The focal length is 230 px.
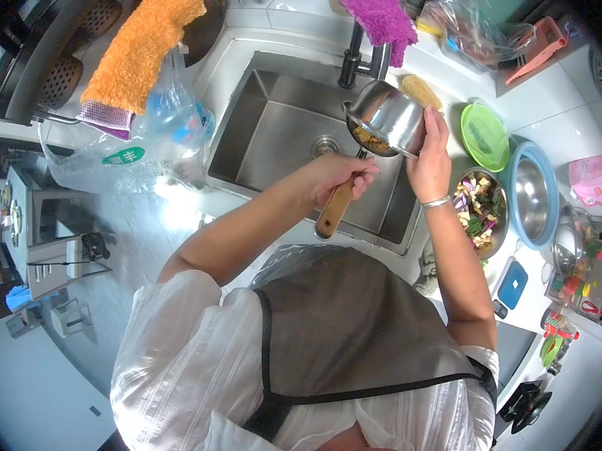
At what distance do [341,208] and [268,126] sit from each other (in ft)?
2.032

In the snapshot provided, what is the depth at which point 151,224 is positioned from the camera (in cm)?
152.5

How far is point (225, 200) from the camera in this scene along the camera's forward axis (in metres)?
0.591

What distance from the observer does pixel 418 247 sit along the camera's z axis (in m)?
0.570

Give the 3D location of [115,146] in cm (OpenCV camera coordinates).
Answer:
(-34.3, -15.3, 30.9)

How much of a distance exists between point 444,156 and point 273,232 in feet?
0.975

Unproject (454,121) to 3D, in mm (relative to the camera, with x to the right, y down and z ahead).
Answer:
(470, -323, 537)

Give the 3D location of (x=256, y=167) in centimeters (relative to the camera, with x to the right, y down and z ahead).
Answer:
(-16.1, -21.1, 80.5)

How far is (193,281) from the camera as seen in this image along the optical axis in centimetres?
22.9

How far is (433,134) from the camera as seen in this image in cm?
28.5

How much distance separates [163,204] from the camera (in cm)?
150.9

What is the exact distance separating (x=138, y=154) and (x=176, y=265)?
0.250m

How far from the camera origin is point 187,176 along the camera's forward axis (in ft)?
1.702

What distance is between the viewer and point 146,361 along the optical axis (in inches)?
5.06

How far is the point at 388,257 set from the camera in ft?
1.835

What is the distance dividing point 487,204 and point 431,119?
0.376m
